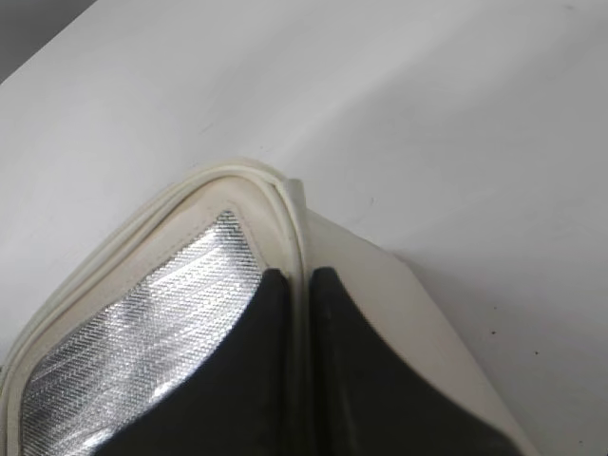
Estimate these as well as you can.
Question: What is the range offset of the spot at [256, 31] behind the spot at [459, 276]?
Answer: 4.8 inches

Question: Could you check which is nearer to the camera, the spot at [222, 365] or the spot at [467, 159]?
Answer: the spot at [222, 365]

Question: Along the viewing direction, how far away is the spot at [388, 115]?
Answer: 10.7 inches

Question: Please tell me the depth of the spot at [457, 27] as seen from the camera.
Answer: 10.5 inches

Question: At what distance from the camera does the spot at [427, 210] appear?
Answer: 9.6 inches

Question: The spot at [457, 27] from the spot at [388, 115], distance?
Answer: 2.4 inches

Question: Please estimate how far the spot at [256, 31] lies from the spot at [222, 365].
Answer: 12.3 inches

